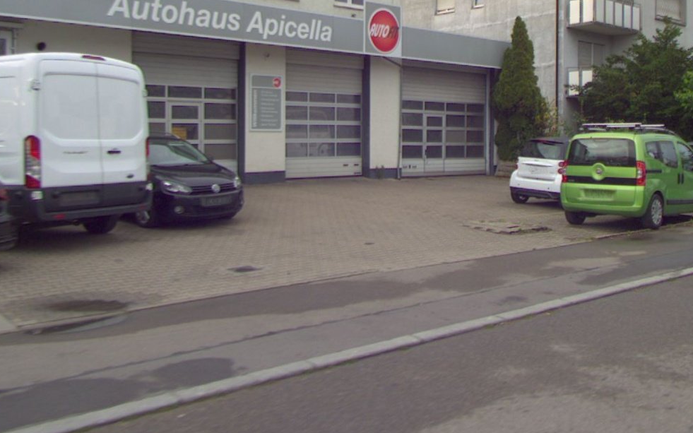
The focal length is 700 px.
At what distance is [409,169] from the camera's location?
2204 cm

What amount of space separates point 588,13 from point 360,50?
1209cm

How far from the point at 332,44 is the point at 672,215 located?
9.30m

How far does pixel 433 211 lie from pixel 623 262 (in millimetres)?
5347

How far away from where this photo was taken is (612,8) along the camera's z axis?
2688cm

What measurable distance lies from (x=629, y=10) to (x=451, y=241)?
71.1 ft

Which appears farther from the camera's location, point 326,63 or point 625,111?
point 625,111

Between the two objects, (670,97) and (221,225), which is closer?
(221,225)

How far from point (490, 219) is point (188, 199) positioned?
17.9 feet

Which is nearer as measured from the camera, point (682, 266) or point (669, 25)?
point (682, 266)

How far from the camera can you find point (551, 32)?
2776 centimetres

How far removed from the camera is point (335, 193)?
16.5 m

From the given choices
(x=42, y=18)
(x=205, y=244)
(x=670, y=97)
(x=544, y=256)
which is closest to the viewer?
(x=544, y=256)

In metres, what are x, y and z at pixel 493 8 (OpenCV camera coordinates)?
(6.46, -8.78, 29.87)

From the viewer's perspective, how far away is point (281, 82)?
18.5 m

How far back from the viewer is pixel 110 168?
9.61 m

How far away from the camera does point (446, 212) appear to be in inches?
541

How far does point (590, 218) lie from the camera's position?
45.4ft

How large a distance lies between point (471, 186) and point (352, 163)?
3.53 meters

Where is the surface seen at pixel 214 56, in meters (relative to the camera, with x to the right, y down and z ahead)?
(-3.36, -3.92, 17.61)

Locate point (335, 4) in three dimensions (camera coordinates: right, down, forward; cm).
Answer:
(-31, -577, 1942)

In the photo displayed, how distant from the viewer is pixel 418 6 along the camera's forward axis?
33282 mm

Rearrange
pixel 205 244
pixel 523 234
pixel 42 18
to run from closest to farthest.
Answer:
pixel 205 244 < pixel 523 234 < pixel 42 18
